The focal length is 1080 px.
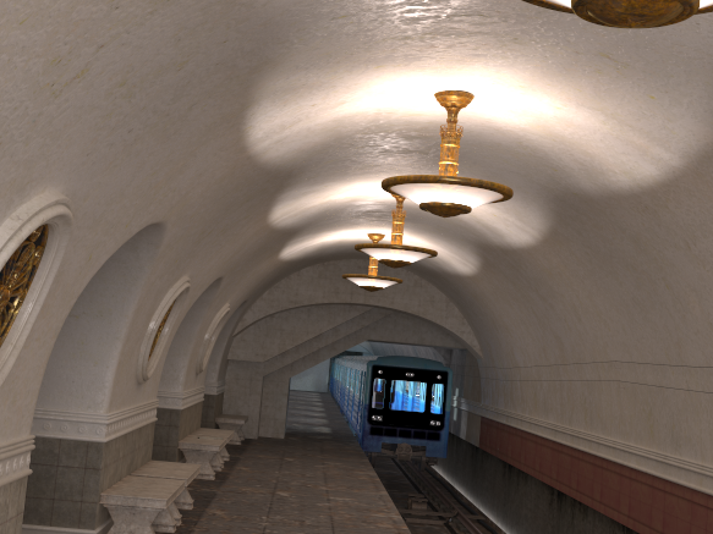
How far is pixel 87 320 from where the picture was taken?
9784 millimetres

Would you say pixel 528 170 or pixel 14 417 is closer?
pixel 14 417

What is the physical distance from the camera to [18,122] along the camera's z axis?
14.8 ft

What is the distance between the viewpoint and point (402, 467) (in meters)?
31.5

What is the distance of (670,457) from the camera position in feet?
36.9

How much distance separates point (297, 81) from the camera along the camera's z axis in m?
7.18

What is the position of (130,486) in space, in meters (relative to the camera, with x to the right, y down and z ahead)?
(-2.19, 2.13, 10.50)

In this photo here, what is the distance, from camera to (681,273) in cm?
964

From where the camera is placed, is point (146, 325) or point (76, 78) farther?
point (146, 325)

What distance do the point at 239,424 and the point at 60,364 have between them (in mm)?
12482

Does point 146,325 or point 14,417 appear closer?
point 14,417

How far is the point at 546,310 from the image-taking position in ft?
50.4

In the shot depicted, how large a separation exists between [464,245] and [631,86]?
9.15 meters

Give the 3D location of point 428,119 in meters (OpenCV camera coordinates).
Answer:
(0.62, -1.26, 9.24)

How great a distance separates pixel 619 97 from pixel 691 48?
4.16 feet

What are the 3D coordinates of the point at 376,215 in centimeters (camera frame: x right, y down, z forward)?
(28, -74, 1561)

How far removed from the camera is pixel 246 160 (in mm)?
8880

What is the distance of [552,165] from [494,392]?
1250 cm

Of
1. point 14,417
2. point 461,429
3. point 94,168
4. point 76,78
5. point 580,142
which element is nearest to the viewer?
point 76,78

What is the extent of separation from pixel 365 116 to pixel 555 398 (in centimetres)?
865

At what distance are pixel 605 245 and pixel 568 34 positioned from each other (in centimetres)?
472

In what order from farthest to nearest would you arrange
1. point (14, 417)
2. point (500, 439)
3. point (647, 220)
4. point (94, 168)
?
1. point (500, 439)
2. point (647, 220)
3. point (14, 417)
4. point (94, 168)

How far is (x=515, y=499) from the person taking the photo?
1952 centimetres
